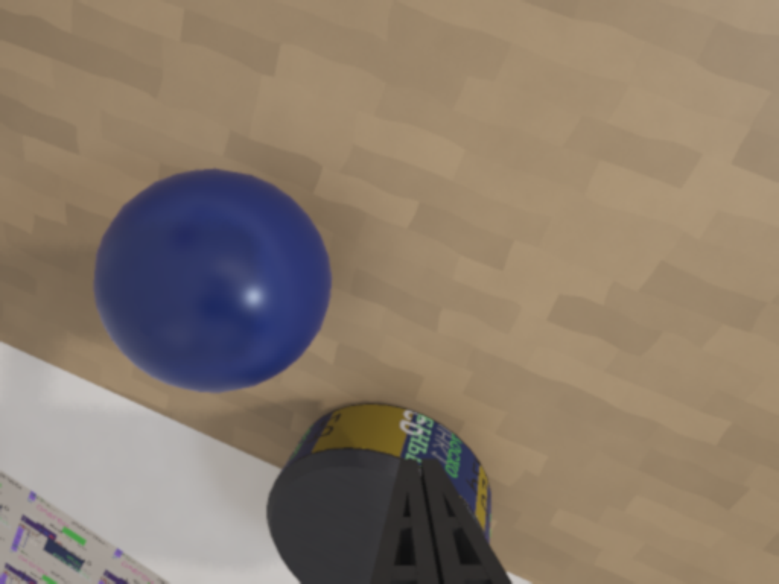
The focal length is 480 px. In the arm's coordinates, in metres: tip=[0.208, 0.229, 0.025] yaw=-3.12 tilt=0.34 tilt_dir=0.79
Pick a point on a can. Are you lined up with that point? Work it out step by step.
Can: pixel (356, 485)
Going straight down, the gripper lands at: (451, 350)
Error right in the image ≈ -0.026 m
Error up in the image ≈ -0.037 m
Image right, in the arm's axes = (cos(yaw), sin(yaw)) = (cos(-3.12), sin(-3.12)) = (-1.000, -0.022)
Image up, in the arm's axes = (-sin(yaw), cos(yaw)) = (0.022, -1.000)
Move = error right * image right + error up * image up = -0.026 * (-1.000, -0.022) + (-0.037) * (0.022, -1.000) = (0.025, 0.038) m
Target = tip + move = (0.208, 0.229) + (0.025, 0.038) = (0.233, 0.267) m
Distance to move = sqrt(0.025^2 + 0.038^2) = 0.045 m
Lined up (within 0.02 m)? 0.045 >= 0.02, so no
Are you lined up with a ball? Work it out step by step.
Ball: pixel (212, 280)
Going straight down, the gripper lands at: (451, 350)
Error right in the image ≈ -0.053 m
Error up in the image ≈ 0.044 m
Image right, in the arm's axes = (cos(yaw), sin(yaw)) = (cos(-3.12), sin(-3.12)) = (-1.000, -0.022)
Image up, in the arm's axes = (-sin(yaw), cos(yaw)) = (0.022, -1.000)
Move = error right * image right + error up * image up = -0.053 * (-1.000, -0.022) + 0.044 * (0.022, -1.000) = (0.054, -0.043) m
Target = tip + move = (0.208, 0.229) + (0.054, -0.043) = (0.262, 0.186) m
Distance to move = sqrt(0.054^2 + (-0.043)^2) = 0.069 m
Lined up (within 0.02 m)? 0.069 >= 0.02, so no
